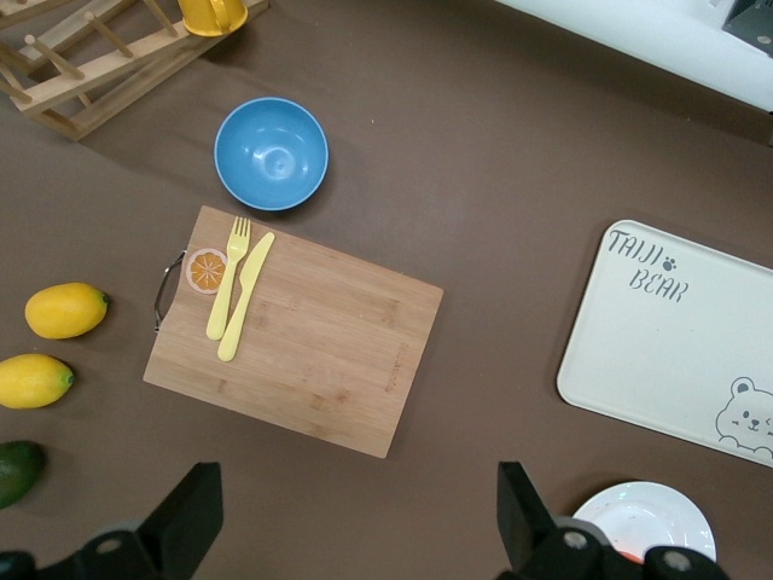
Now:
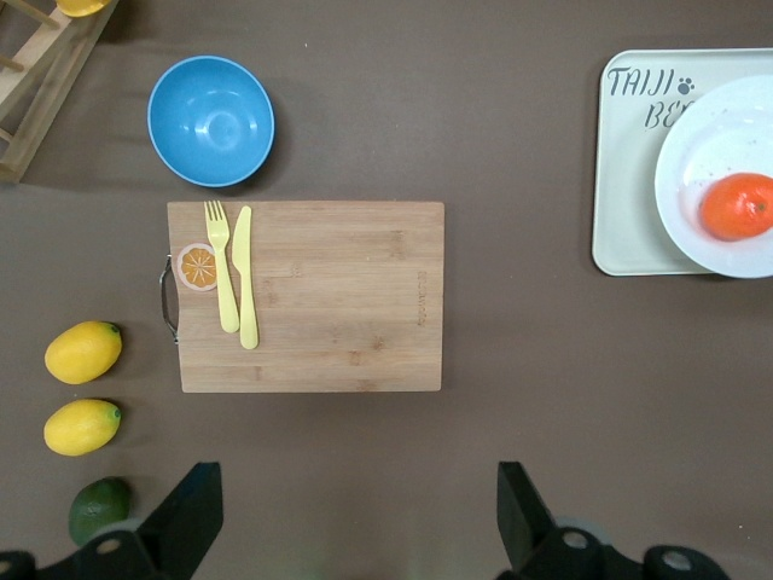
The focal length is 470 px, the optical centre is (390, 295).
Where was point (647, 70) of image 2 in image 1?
[642, 241]
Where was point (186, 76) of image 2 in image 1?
[264, 109]
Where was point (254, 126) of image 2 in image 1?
[305, 169]
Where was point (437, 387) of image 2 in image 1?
[383, 455]
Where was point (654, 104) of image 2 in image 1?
[641, 270]
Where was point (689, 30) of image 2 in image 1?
[681, 222]
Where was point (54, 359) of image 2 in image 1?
[36, 307]
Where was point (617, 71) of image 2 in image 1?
[619, 233]
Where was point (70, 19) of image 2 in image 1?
[188, 34]
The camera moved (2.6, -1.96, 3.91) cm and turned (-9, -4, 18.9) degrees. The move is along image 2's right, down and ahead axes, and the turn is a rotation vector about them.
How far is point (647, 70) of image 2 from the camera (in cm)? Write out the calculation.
Match in image 1: (642, 241)
Lens distortion: small
Corrected for the turn = (642, 241) rotated by (9, 4, -18.9) degrees = (651, 69)
Disparity in x = 651 - 647 = 4 px, too small to triangulate
Estimated depth ≈ 55.0 cm
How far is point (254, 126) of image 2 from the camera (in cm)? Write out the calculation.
Match in image 1: (305, 169)
Lens distortion: small
Corrected for the turn = (305, 169) rotated by (9, 4, -18.9) degrees = (285, 121)
Disparity in x = 285 - 254 = 31 px
Pixels from centre = 285 - 390 = -105 px
Depth = (focal length · move right - pixels from centre · move ahead) / disparity = (470 · 2.6 - (-105) · 3.91) / 31 = (1222 - (-410.55)) / 31 = 1632.55 / 31 = 52.7 cm
